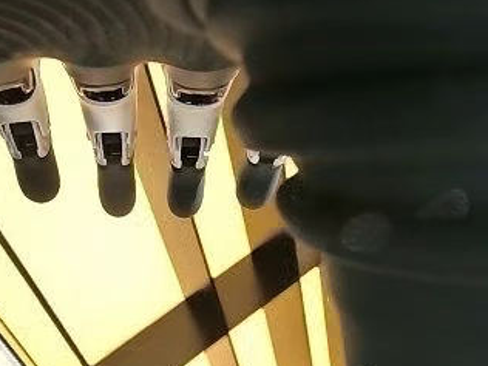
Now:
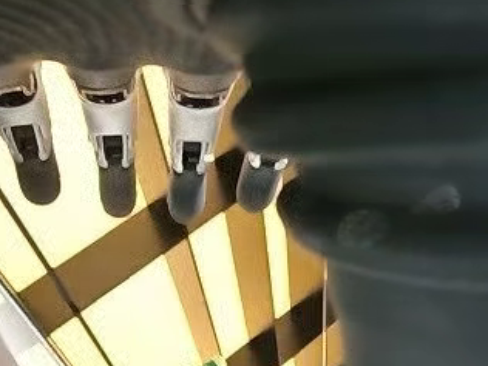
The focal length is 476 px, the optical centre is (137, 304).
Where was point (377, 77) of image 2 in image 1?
on the gripper
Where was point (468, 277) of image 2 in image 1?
on the gripper
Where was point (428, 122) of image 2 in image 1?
on the gripper
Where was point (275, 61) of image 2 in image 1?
on the gripper
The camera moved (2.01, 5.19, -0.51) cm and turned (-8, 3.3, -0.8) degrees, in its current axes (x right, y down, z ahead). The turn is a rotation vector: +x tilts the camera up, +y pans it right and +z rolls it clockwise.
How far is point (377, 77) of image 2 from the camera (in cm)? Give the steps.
In image 1: it moves with the camera, so can't triangulate
Depth by eye ~ 4.5 cm
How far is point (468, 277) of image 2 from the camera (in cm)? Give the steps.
In image 1: it moves with the camera, so can't triangulate
Depth by eye ~ 4.7 cm
